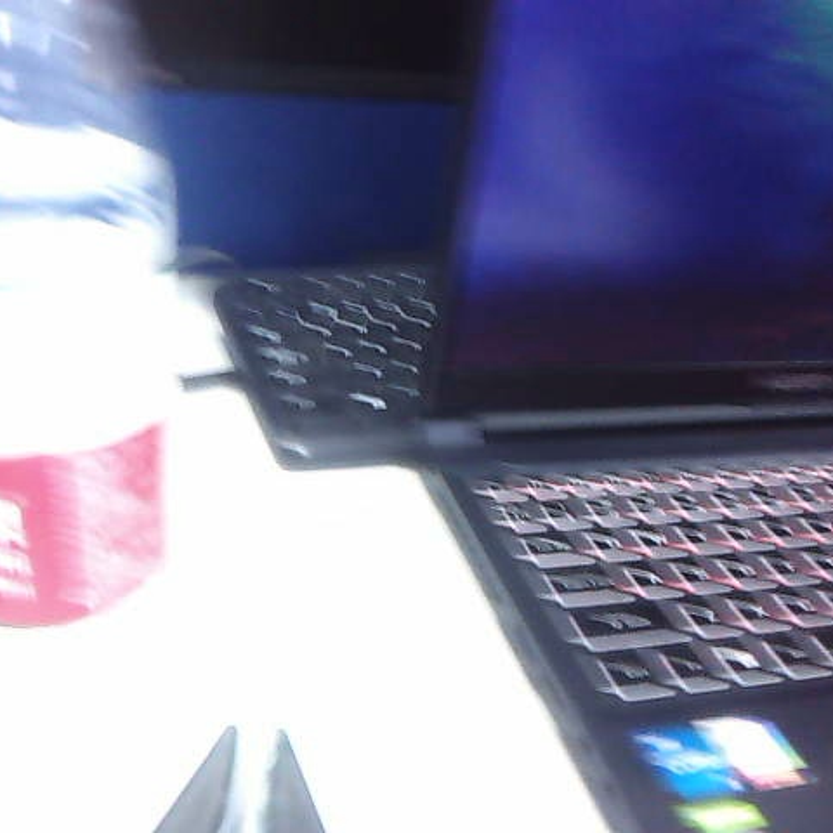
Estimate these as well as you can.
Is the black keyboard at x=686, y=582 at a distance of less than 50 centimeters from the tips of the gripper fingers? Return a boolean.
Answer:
true
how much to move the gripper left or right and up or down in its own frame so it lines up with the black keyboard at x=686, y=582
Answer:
right: 12.9 centimeters, then down: 10.1 centimeters
